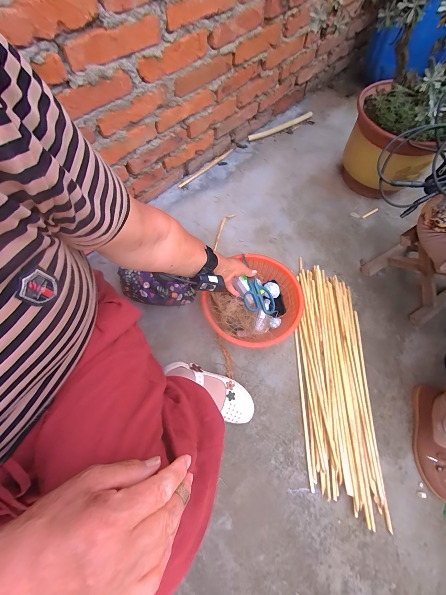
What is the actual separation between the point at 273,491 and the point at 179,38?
113.2cm

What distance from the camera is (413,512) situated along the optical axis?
55.0cm

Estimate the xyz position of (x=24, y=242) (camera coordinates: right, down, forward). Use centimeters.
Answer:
(-14.5, -4.0, 17.8)

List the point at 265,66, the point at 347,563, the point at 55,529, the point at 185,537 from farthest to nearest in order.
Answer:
the point at 265,66 → the point at 347,563 → the point at 185,537 → the point at 55,529

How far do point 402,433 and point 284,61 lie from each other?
132.4 cm

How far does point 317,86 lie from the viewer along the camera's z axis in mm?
1247

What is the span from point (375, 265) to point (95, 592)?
0.926 meters

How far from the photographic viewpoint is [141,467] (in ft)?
0.702

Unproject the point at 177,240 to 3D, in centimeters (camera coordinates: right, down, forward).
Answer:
(-7.6, -9.5, 40.8)

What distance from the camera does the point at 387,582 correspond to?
49.9 cm

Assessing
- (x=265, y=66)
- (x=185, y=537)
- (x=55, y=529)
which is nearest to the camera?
(x=55, y=529)

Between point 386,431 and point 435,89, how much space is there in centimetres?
86.7

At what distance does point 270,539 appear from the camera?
1.722 ft

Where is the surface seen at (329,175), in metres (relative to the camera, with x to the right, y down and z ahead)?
(0.443, -0.509, 1.013)

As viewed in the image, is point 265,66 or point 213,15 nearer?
point 213,15

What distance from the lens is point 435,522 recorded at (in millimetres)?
544

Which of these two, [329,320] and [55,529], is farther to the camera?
[329,320]

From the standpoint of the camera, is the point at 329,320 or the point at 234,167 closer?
the point at 329,320

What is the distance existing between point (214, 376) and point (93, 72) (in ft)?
2.496

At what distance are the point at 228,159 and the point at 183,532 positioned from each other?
1.130 m

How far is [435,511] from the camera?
21.74 inches

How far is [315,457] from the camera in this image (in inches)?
22.92

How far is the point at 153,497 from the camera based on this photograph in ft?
0.603
